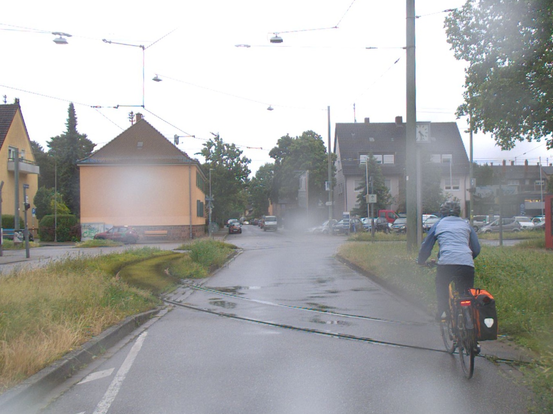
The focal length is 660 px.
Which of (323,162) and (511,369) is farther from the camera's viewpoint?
(323,162)

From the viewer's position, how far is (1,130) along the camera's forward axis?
66850 millimetres

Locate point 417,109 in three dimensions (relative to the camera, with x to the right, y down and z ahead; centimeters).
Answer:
(415, -274, 1920)

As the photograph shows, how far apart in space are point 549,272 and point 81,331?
25.7 ft

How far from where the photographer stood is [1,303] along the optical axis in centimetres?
832

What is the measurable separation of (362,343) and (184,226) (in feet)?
175

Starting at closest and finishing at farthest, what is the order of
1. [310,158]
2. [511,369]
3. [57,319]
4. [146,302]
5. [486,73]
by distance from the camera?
[511,369] < [57,319] < [146,302] < [486,73] < [310,158]

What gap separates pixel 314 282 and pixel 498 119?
44.9 feet

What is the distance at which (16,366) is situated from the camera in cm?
608

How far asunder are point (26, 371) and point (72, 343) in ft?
3.75

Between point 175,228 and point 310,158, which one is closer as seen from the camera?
point 175,228

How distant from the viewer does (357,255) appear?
911 inches

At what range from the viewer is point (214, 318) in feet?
33.9

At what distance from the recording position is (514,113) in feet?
93.3

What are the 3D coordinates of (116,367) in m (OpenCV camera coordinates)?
(-1.67, 1.61, 6.95)

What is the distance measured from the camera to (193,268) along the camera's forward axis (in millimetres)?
19085

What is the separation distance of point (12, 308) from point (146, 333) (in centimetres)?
181

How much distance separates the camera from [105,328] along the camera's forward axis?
842 cm

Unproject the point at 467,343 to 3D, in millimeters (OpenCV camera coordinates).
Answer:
(1755, 1197, 5962)

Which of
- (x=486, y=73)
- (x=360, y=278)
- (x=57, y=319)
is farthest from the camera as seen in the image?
(x=486, y=73)

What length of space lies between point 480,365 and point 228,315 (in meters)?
5.54

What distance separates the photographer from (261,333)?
8887 mm

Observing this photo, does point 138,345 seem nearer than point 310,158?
Yes
